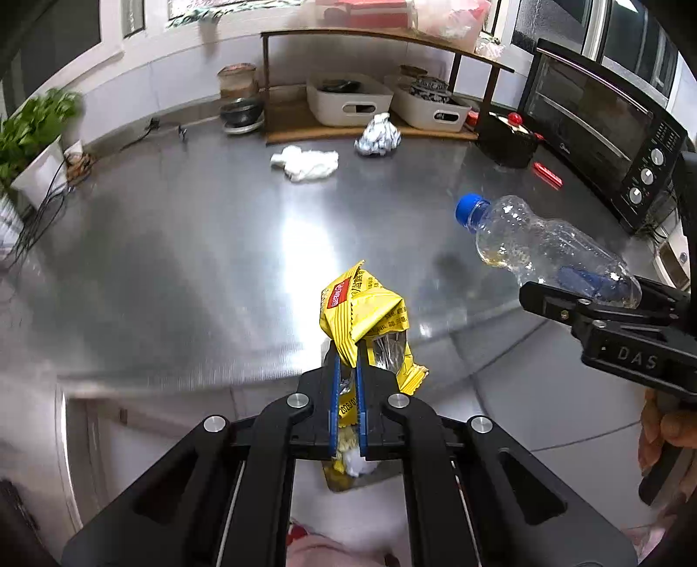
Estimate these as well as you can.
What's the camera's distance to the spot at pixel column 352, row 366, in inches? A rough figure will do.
Roughly 4 in.
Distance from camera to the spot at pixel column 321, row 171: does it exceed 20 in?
no
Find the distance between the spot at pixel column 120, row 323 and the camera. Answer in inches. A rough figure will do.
It's roughly 7 in from the lens.
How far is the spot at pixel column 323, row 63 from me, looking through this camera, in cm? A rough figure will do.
Depth: 45 cm.
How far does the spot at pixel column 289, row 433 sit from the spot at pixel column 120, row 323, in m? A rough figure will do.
Just about 0.24 m.
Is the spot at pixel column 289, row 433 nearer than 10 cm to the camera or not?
yes
